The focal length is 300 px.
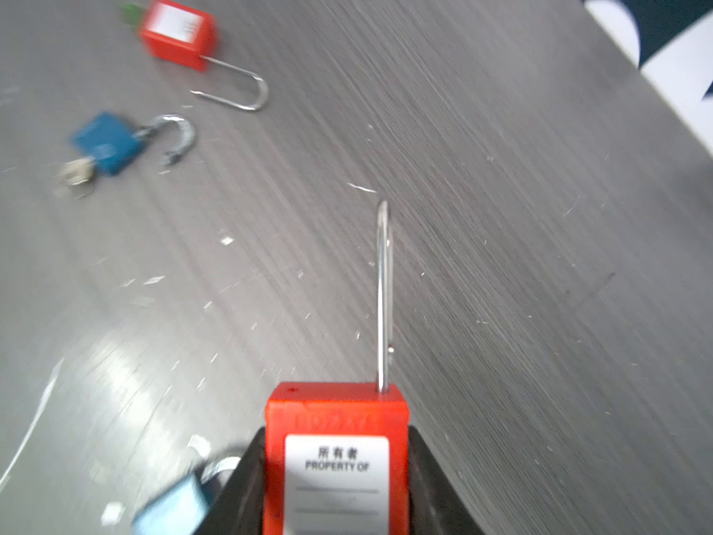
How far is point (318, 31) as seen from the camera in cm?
28.6

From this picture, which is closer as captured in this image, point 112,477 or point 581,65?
point 112,477

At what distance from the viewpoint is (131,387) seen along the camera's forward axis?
0.639ft

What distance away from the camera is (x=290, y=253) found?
9.23 inches

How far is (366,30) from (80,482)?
1.345ft

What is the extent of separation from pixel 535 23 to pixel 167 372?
471mm

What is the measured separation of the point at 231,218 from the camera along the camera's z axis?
0.232 m

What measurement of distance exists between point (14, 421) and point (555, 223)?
0.435 meters

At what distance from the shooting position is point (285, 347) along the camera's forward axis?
0.218 metres

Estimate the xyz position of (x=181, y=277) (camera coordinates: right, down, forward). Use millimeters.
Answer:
(-132, 7, 216)

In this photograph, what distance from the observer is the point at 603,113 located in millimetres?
326

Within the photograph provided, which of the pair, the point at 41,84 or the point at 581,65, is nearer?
the point at 41,84

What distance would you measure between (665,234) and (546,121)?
149 mm

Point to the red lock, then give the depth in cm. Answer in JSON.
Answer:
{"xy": [338, 417], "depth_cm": 8.0}

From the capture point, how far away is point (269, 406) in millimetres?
79

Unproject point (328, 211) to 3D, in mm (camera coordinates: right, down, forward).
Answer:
(-25, -44, 248)

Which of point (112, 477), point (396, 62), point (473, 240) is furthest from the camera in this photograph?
point (396, 62)

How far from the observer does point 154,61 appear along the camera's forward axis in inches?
9.83
